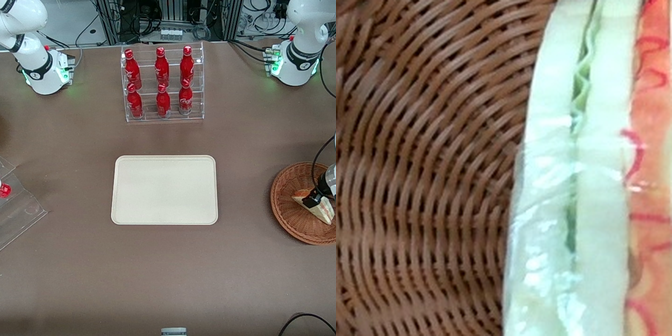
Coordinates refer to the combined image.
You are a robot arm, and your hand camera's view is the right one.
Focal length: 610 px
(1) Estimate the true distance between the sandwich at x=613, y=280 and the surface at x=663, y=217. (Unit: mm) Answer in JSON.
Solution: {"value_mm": 20}
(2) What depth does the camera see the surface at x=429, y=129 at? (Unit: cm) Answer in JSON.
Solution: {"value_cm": 22.6}
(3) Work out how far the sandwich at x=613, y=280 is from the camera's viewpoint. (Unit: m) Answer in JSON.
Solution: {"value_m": 0.130}
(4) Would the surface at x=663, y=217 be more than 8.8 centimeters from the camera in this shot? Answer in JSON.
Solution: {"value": true}
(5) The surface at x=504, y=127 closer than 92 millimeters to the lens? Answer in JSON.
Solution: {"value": false}
